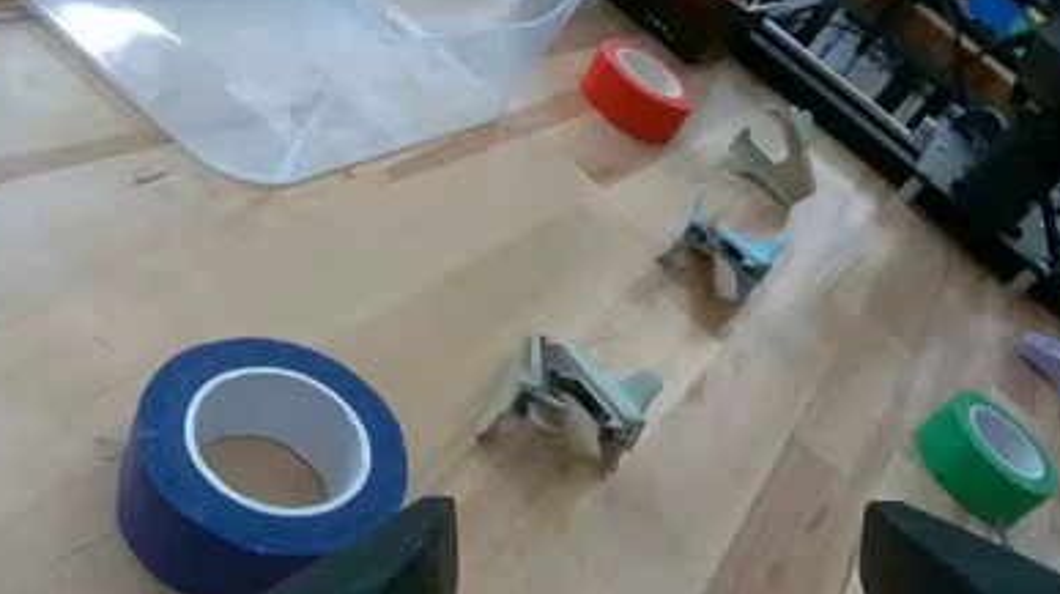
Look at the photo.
Considering only width, is the green tape roll @ (987, 458) too wide to pass between fingers opened to 4 cm?
1) No
2) Yes
2
Is the green tape roll @ (987, 458) closer to the camera than the purple-blue tape roll @ (250, 387)? Select closer if so, farther if not.
1) closer
2) farther
2
If the robot picked up the purple-blue tape roll @ (250, 387), which horizontal direction would it need to carry it to reach the green tape roll @ (987, 458)?
1) right
2) left
1
